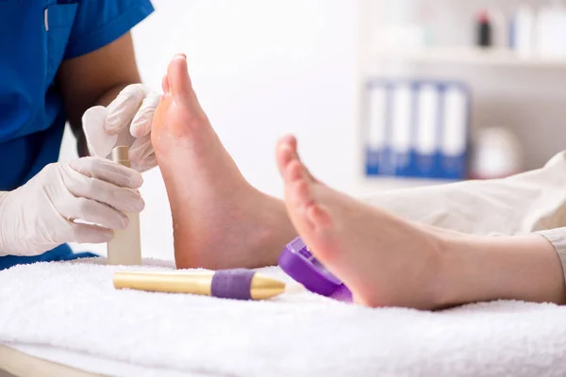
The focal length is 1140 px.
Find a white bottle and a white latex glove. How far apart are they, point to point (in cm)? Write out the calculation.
White bottle: pixel (129, 235), depth ≈ 132.2 cm
White latex glove: pixel (124, 125), depth ≈ 141.2 cm
Gap across the image ≈ 13.3 cm
Depth gap = 141.2 - 132.2 = 9.0 cm
Straight-line distance = √(gap across the image² + depth gap²) = √(13.3² + 9.0²) = 16.1 cm
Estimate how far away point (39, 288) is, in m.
1.159
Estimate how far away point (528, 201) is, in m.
1.508
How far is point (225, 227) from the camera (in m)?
1.297
